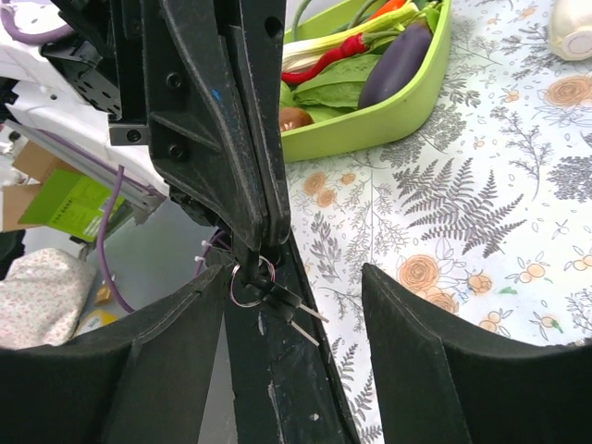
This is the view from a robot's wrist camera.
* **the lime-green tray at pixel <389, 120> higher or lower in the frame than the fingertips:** higher
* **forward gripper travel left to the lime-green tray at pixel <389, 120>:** 11.0 inches
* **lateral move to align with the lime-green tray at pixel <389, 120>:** right by 4.2 inches
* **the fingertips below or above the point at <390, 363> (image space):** above
